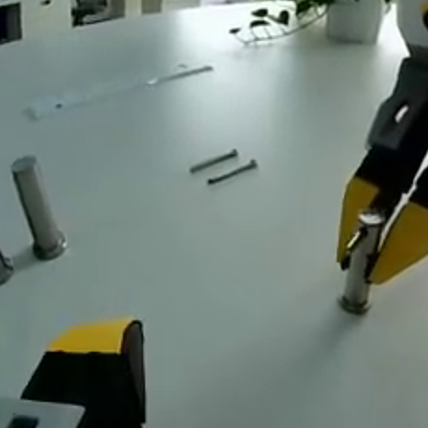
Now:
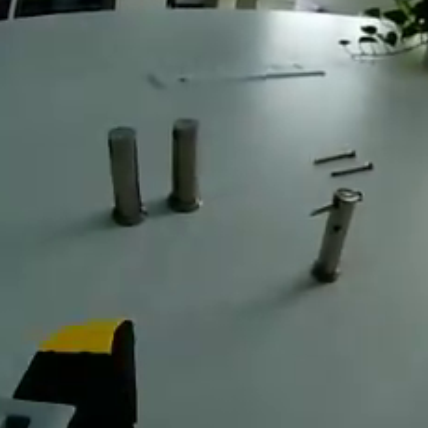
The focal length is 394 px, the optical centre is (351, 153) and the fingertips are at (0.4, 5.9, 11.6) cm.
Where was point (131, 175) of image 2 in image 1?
out of view
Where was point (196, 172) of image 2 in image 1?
[47, 212]
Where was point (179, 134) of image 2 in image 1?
[19, 176]
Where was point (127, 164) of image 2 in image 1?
out of view
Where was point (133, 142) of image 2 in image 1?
out of view
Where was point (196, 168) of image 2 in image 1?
[46, 209]
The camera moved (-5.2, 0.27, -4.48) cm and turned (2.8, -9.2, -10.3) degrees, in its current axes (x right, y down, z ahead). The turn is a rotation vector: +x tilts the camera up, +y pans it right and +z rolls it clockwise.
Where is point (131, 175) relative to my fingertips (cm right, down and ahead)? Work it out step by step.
In image 1: out of view, so can't triangulate
Depth ≈ 22.7 cm
Right of the camera ≈ -14.2 cm
Down from the camera ≈ 1.4 cm
From the fingertips = (right, down, depth) - fingertips = (-14.2, 1.4, 22.7) - (0.4, 5.9, 11.6) = (-14.6, -4.5, 11.1) cm
Would closing now pinch that exact spot? no
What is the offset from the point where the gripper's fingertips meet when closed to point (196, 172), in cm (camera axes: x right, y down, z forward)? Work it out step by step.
In image 1: (47, 212)
Lens distortion: too large to triangulate
Depth ≈ 26.4 cm
Right of the camera ≈ -11.0 cm
Down from the camera ≈ 1.3 cm
From the fingertips = (right, down, depth) - fingertips = (-11.0, 1.3, 26.4) - (0.4, 5.9, 11.6) = (-11.4, -4.6, 14.8) cm
Would closing now pinch that exact spot? no
